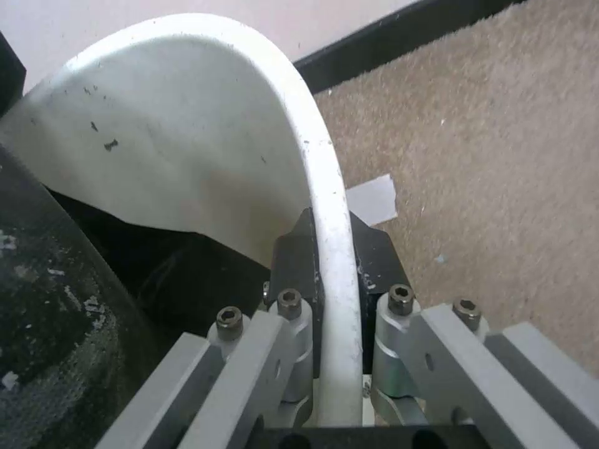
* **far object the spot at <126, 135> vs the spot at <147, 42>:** spot at <126, 135>
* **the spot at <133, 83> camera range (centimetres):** 18.7
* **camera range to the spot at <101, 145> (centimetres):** 21.2
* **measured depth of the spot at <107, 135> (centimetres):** 20.8
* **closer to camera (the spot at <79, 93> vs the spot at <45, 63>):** spot at <79, 93>
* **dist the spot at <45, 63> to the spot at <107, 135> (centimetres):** 33.5
